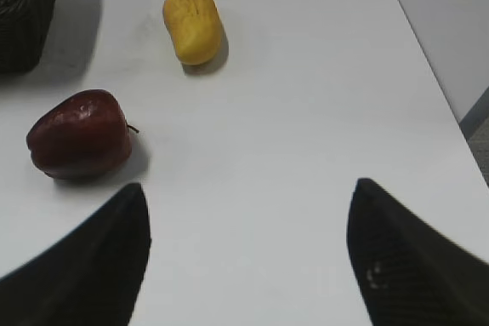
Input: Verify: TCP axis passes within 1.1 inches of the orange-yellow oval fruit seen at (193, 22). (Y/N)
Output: N
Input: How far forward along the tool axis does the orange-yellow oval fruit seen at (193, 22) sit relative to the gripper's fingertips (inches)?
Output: 14.9 inches
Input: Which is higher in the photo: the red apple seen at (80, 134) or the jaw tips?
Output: the red apple seen at (80, 134)
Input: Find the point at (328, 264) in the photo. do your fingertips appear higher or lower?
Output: higher
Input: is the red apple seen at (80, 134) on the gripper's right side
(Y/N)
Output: N
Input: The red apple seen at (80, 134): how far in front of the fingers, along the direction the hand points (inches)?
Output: 8.8 inches
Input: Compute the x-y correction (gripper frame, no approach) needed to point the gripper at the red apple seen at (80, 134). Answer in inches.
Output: left: 5.5 inches, then down: 3.1 inches
